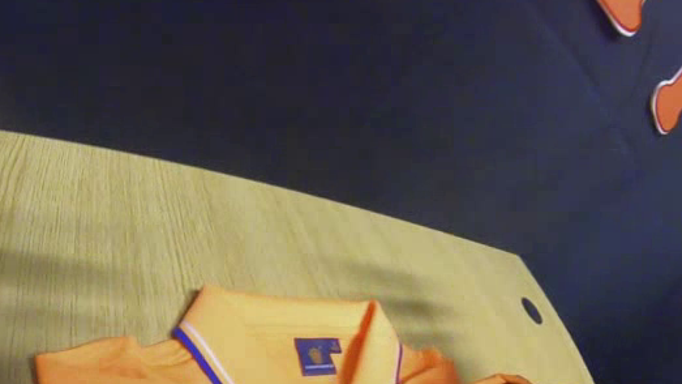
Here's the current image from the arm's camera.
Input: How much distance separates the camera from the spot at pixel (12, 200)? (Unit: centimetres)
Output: 21cm
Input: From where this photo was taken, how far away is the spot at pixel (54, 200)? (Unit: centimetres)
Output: 23cm
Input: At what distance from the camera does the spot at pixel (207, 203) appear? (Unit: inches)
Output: 13in
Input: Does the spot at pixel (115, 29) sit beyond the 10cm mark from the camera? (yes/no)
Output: yes
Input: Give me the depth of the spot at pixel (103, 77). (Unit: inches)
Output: 10in
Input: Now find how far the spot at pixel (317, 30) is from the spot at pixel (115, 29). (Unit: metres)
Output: 0.15m
